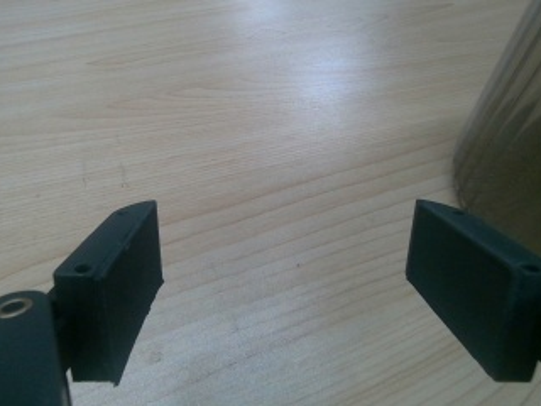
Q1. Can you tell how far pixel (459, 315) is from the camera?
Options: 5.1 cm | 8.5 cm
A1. 8.5 cm

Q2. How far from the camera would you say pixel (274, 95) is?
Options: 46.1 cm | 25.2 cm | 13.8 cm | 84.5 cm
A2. 25.2 cm

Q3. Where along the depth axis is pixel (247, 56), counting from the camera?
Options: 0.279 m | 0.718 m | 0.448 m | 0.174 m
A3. 0.279 m

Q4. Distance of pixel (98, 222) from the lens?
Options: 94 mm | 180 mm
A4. 180 mm

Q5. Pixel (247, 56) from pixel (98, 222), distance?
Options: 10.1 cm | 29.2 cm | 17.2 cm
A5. 17.2 cm

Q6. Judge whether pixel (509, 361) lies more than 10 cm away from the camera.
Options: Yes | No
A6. No

